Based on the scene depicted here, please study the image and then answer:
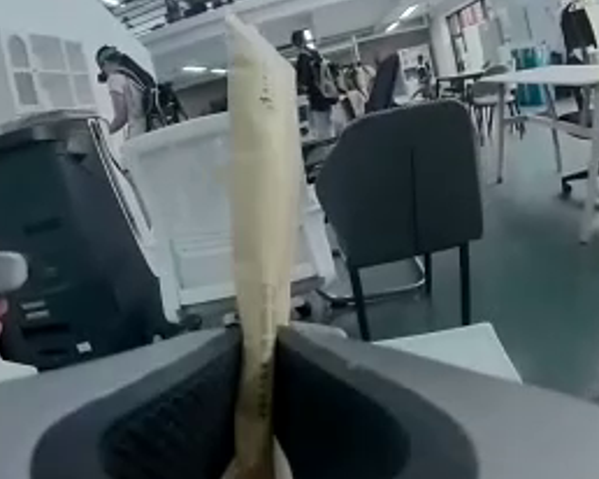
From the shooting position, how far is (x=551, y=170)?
7.407ft

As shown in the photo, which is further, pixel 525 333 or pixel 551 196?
pixel 551 196

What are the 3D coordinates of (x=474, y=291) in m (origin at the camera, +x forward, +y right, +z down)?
(1.428, 0.726, 0.235)

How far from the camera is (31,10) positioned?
2.02m

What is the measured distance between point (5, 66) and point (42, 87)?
35.9cm

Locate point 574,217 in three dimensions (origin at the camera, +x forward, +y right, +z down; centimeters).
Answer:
(167.8, 148.7, -5.3)

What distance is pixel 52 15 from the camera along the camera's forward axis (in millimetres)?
2269

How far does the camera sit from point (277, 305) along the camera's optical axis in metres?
0.11

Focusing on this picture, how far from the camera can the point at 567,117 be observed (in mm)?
1671

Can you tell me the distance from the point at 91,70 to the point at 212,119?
2.81m

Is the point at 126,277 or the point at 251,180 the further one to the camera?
the point at 126,277

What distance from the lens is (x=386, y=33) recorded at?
5472 mm

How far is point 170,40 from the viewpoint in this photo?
4.96m

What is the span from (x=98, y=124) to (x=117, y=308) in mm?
709

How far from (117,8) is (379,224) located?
634.6 centimetres

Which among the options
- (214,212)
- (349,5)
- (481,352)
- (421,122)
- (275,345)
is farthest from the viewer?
(349,5)

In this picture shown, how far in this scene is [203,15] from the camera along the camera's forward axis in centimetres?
480.6

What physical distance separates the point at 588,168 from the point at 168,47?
5.83 metres

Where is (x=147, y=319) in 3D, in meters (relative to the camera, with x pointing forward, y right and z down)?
(1.294, -0.575, 0.326)

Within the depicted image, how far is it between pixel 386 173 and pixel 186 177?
47.9 cm

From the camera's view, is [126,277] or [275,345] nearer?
[275,345]

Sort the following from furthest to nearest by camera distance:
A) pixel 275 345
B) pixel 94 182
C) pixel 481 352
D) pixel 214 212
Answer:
pixel 94 182
pixel 214 212
pixel 481 352
pixel 275 345

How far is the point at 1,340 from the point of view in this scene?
1061mm
